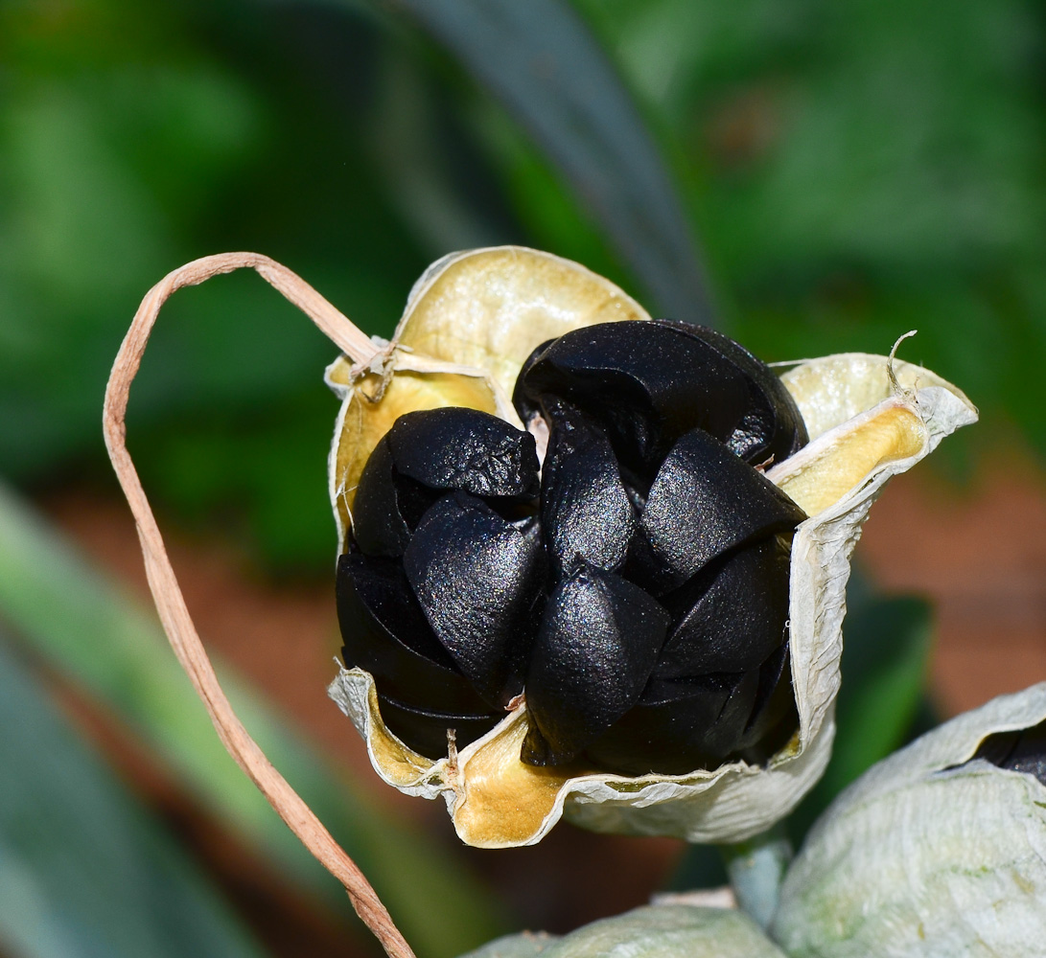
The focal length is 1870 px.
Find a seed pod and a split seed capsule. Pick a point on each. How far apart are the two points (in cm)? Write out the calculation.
Seed pod: pixel (814, 477), depth ≈ 12.7 cm
Split seed capsule: pixel (588, 558), depth ≈ 11.6 cm
Difference across the image ≈ 1.7 cm
Depth difference = 12.7 - 11.6 = 1.1 cm
Total distance = √(difference across the image² + depth difference²) = √(1.7² + 1.1²) = 2.0 cm
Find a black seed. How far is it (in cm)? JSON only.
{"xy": [640, 387], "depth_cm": 12.0}
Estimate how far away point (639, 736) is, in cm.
11.9
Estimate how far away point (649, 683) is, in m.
0.119
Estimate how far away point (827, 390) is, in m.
0.136
